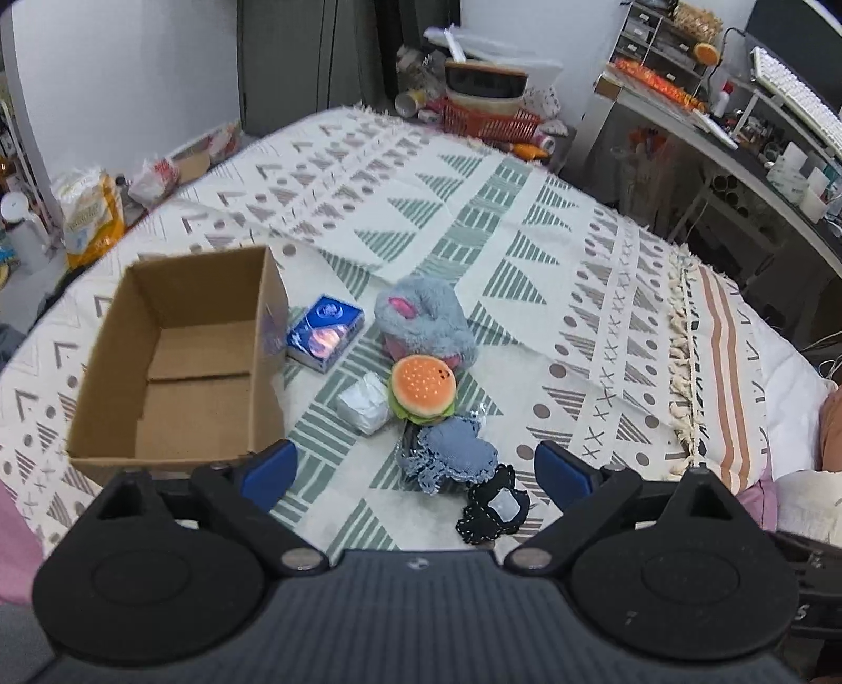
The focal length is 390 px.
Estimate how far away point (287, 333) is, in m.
0.356
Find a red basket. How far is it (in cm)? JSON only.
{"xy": [490, 124], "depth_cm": 63.6}
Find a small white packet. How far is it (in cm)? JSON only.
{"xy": [363, 403], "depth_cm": 31.6}
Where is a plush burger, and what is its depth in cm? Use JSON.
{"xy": [421, 390], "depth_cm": 29.1}
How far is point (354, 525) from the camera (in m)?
0.275
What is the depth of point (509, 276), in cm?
44.5
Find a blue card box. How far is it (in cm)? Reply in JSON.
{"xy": [324, 340], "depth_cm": 35.3}
